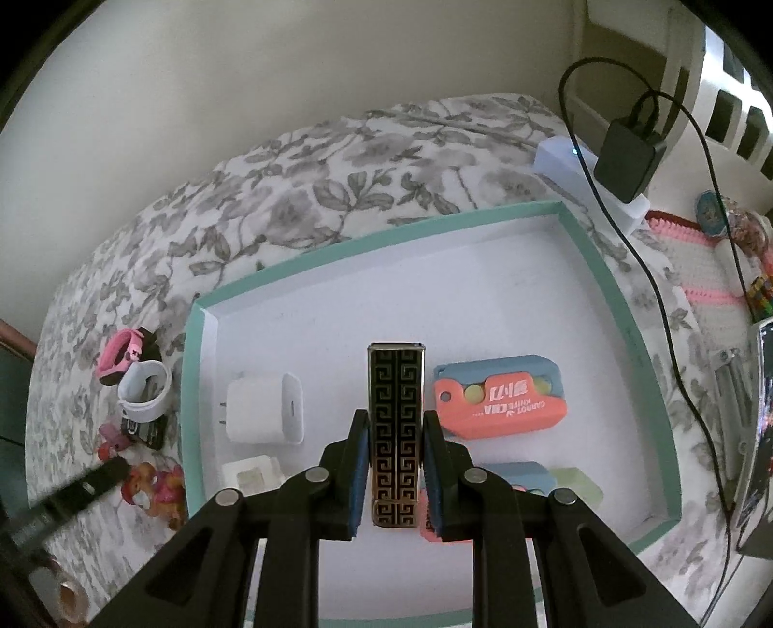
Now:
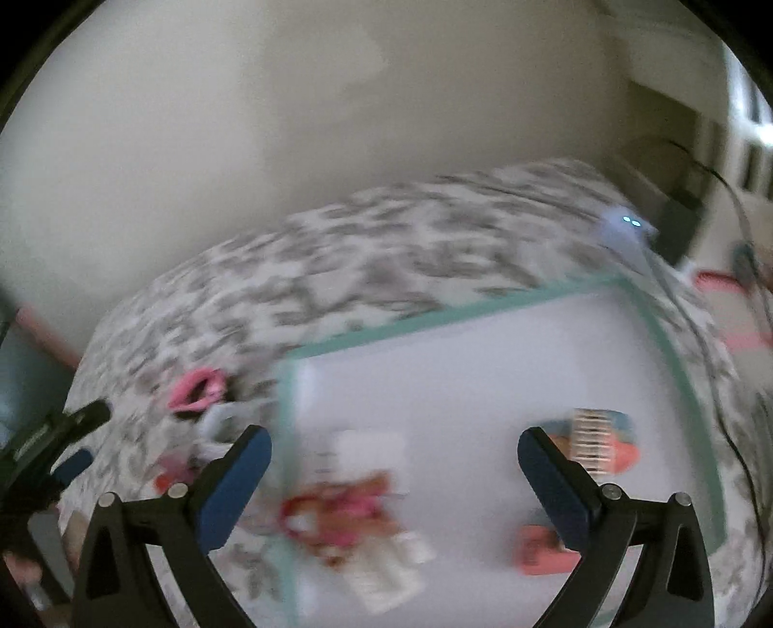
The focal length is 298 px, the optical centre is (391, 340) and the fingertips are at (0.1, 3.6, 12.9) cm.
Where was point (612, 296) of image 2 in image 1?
[542, 225]
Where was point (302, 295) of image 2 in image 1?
[217, 243]
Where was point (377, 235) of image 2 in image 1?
[293, 174]
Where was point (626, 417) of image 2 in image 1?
[554, 364]
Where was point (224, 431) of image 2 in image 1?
[143, 391]
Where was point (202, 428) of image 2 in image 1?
[119, 389]
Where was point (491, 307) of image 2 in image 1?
[396, 237]
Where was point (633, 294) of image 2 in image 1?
[568, 223]
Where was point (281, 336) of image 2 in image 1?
[196, 287]
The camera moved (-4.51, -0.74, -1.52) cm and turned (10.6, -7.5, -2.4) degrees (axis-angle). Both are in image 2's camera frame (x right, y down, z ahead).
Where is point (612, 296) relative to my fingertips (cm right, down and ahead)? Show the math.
In image 1: (542, 225)
Lens distortion: too large to triangulate
Depth by eye ≈ 19.5 cm
Right of the camera ≈ 18.3 cm
Down from the camera ≈ -3.6 cm
From the fingertips = (right, down, depth) - fingertips = (18.3, -3.6, 19.5) - (0.1, 3.6, 12.9) = (18.2, -7.2, 6.6) cm
Between the fingers? no
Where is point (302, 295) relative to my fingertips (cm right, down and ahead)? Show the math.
In image 1: (217, 243)
Lens distortion: too large to triangulate
Depth by eye ≈ 30.1 cm
Right of the camera ≈ -9.4 cm
Down from the camera ≈ -4.7 cm
From the fingertips = (right, down, depth) - fingertips = (-9.4, -4.7, 30.1) - (0.1, 3.6, 12.9) = (-9.5, -8.3, 17.2) cm
Between the fingers? no
